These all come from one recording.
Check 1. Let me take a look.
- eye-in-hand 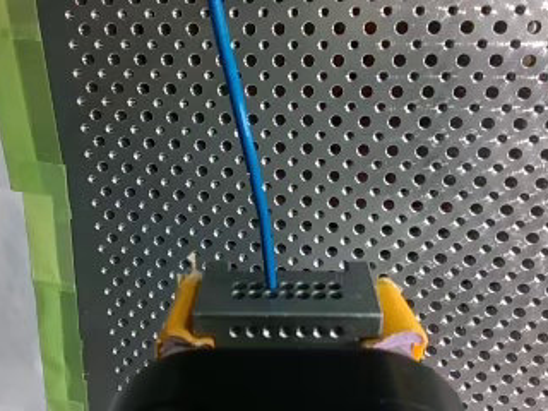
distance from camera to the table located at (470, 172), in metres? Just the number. 0.358
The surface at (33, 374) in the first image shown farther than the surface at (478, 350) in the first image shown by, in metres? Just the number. 0.093
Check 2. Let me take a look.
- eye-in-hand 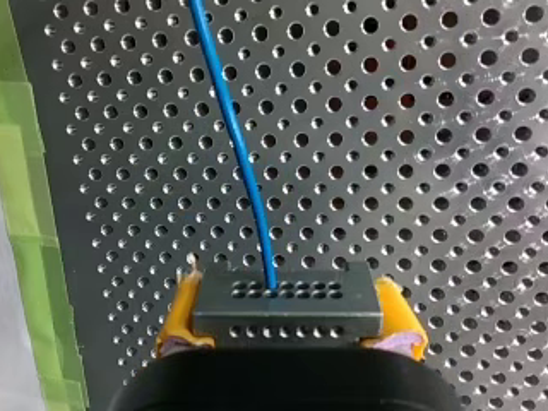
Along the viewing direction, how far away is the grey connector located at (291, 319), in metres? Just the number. 0.106
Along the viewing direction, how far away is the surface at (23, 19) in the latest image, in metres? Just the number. 0.319
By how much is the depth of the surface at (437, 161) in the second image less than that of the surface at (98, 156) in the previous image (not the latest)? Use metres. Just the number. 0.110
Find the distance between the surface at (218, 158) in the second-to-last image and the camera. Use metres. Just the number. 0.388
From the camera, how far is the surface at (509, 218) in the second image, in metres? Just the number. 0.297
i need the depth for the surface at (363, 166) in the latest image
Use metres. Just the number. 0.305
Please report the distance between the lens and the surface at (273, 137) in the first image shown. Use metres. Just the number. 0.375
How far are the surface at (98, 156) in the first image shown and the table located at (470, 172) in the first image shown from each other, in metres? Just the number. 0.277
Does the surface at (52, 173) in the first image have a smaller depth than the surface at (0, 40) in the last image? no
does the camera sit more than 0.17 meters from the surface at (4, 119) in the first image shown yes
